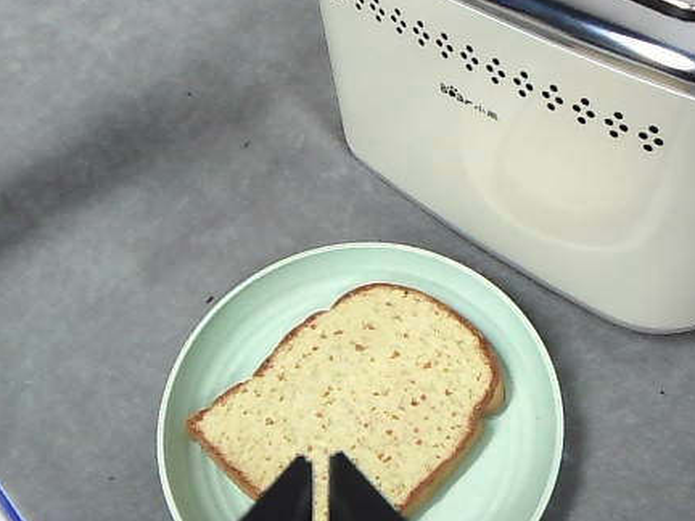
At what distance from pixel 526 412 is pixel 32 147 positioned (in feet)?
1.29

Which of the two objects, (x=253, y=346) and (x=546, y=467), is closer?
(x=546, y=467)

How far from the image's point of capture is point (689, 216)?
0.955 feet

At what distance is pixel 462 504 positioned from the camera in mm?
344

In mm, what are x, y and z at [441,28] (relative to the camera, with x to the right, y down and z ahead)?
(39, -96, 309)

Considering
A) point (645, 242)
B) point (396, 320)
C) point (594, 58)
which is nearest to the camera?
point (594, 58)

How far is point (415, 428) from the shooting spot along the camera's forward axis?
349 millimetres

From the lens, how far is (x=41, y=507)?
14.63 inches

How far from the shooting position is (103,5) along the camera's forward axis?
61.1 cm

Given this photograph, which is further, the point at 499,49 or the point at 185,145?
the point at 185,145

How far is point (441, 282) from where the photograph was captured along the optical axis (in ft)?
1.31

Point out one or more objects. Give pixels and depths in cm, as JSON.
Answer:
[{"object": "bread", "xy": [353, 391], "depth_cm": 36.5}]

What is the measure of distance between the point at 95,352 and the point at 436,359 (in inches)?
7.93

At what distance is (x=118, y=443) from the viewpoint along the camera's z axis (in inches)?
15.27

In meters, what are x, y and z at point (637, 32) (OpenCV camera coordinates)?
(0.097, -0.076, 0.253)

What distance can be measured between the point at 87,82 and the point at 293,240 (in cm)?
23.4

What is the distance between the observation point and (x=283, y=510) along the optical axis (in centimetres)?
9.6

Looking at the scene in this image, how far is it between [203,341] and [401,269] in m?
0.12
